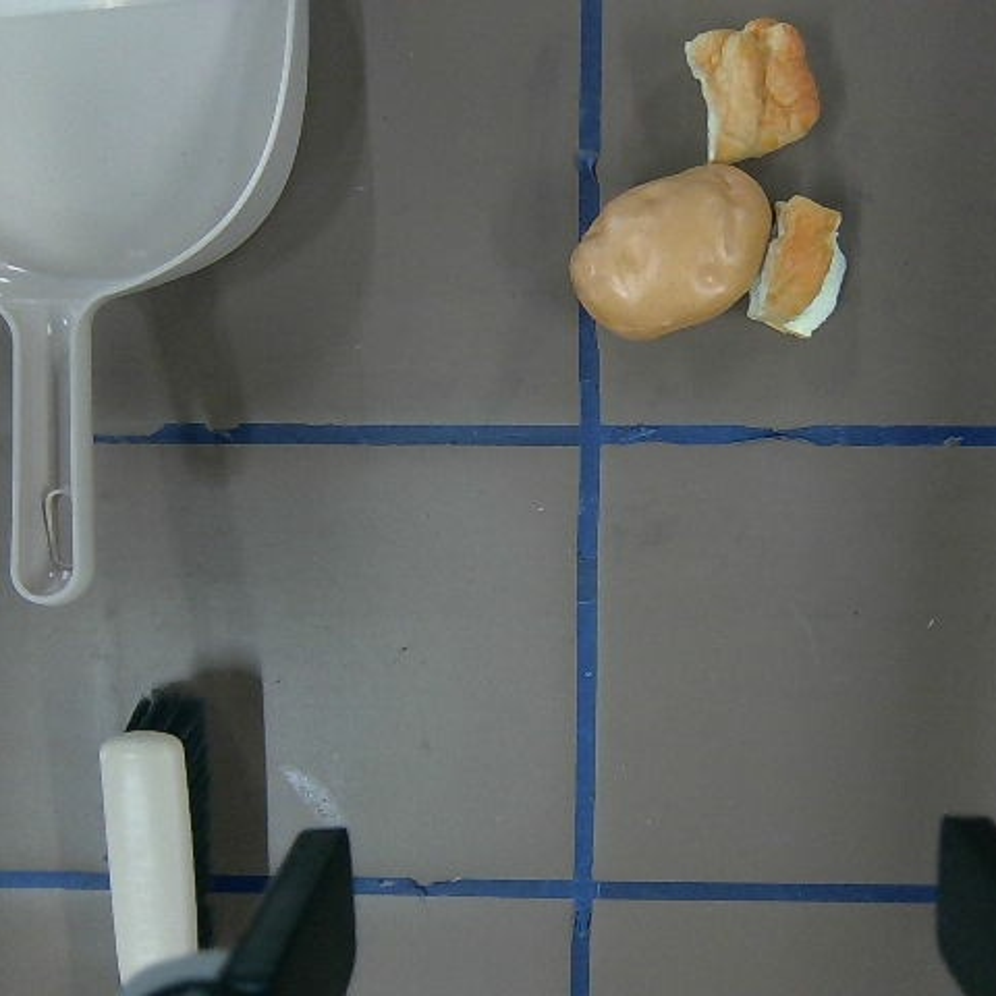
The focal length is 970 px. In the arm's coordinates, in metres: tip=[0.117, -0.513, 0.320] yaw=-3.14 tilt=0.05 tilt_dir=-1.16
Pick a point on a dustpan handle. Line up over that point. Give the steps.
Dustpan handle: pixel (52, 333)
Going straight down, the gripper lands at: (605, 570)
Gap right in the picture ~ -0.233 m
Gap up in the picture ~ 0.115 m
Picture right, in the arm's axes = (cos(yaw), sin(yaw)) = (cos(-3.14), sin(-3.14)) = (-1.000, -0.002)
Picture up, in the arm's axes = (-sin(yaw), cos(yaw)) = (0.002, -1.000)
Move = gap right * picture right + gap up * picture up = -0.233 * (-1.000, -0.002) + 0.115 * (0.002, -1.000) = (0.233, -0.115) m
New position = tip + move = (0.117, -0.513) + (0.233, -0.115) = (0.350, -0.628) m
Distance to move = sqrt(0.233**2 + (-0.115)**2) = 0.260 m
Already lined up (within 0.02 m)? 0.260 >= 0.02, so no
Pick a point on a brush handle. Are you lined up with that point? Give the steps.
Brush handle: pixel (144, 787)
Going straight down, the gripper lands at: (605, 570)
Gap right in the picture ~ -0.215 m
Gap up in the picture ~ -0.091 m
Picture right, in the arm's axes = (cos(yaw), sin(yaw)) = (cos(-3.14), sin(-3.14)) = (-1.000, -0.002)
Picture up, in the arm's axes = (-sin(yaw), cos(yaw)) = (0.002, -1.000)
Move = gap right * picture right + gap up * picture up = -0.215 * (-1.000, -0.002) + (-0.091) * (0.002, -1.000) = (0.215, 0.091) m
New position = tip + move = (0.117, -0.513) + (0.215, 0.091) = (0.332, -0.422) m
Distance to move = sqrt(0.215**2 + 0.091**2) = 0.233 m
Lined up (within 0.02 m)? 0.233 >= 0.02, so no
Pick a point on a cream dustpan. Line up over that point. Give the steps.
Cream dustpan: pixel (94, 146)
Going straight down, the gripper lands at: (605, 570)
Gap right in the picture ~ -0.242 m
Gap up in the picture ~ 0.211 m
Picture right, in the arm's axes = (cos(yaw), sin(yaw)) = (cos(-3.14), sin(-3.14)) = (-1.000, -0.002)
Picture up, in the arm's axes = (-sin(yaw), cos(yaw)) = (0.002, -1.000)
Move = gap right * picture right + gap up * picture up = -0.242 * (-1.000, -0.002) + 0.211 * (0.002, -1.000) = (0.242, -0.211) m
New position = tip + move = (0.117, -0.513) + (0.242, -0.211) = (0.359, -0.724) m
Distance to move = sqrt(0.242**2 + (-0.211)**2) = 0.321 m
Already lined up (within 0.02 m)? 0.321 >= 0.02, so no
